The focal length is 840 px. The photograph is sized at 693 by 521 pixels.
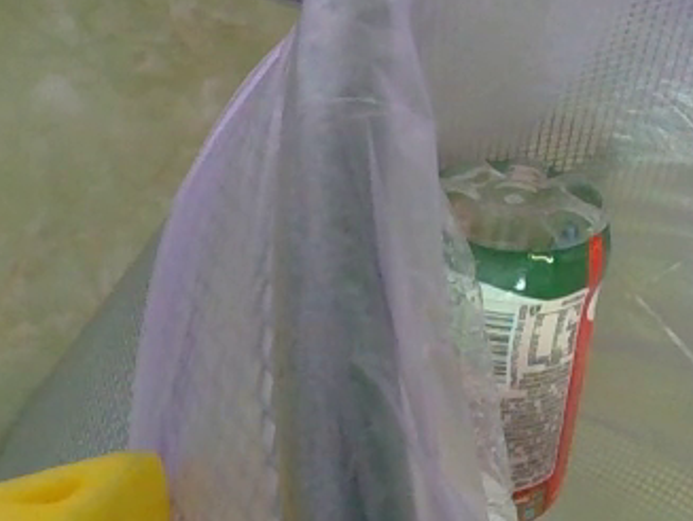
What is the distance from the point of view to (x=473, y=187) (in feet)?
0.829

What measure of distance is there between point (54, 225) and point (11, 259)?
21mm

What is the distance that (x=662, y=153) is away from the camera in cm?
25.3

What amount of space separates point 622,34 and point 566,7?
2.3 centimetres

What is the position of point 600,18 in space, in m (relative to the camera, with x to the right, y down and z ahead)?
(0.069, -0.066, 0.216)

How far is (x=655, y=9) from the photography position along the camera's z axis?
0.214 metres

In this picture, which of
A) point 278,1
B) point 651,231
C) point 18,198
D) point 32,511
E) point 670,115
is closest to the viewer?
point 32,511

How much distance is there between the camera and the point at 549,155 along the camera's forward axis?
260 millimetres

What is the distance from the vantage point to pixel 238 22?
431mm

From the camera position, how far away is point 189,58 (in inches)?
16.05

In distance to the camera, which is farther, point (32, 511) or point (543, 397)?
point (543, 397)

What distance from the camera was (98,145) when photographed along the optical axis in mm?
368

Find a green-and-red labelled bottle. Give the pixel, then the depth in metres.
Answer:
(535, 314), 0.241 metres

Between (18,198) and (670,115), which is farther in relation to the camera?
(18,198)

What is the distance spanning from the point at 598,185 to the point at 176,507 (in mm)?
196

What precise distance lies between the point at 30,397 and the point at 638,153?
0.761ft

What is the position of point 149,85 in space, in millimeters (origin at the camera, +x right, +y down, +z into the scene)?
(-90, -81, 391)

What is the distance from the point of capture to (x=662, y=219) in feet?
0.877
